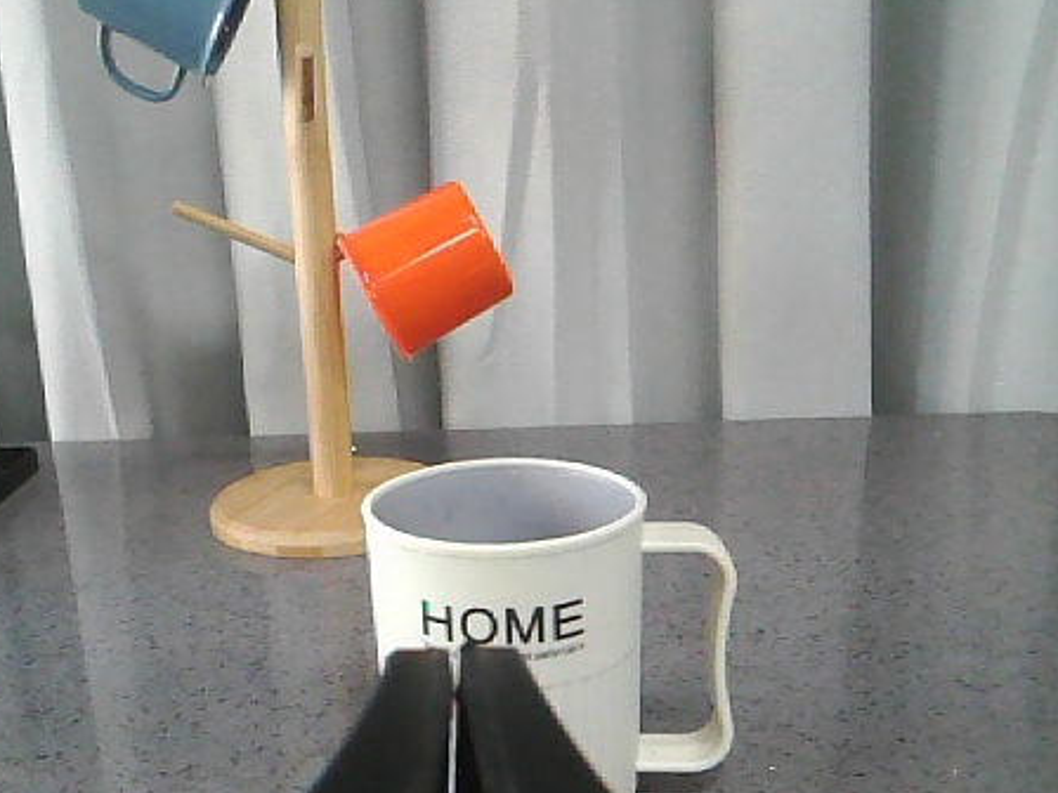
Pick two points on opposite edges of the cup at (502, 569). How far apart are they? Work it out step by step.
True size: about 12.2 cm
Opposite edges: (371, 494), (729, 701)
Size in the image = sqrt((729 - 371)^2 + (701 - 494)^2) = 414 px
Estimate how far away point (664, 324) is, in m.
0.76
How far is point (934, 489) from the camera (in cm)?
61.4
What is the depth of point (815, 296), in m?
0.72
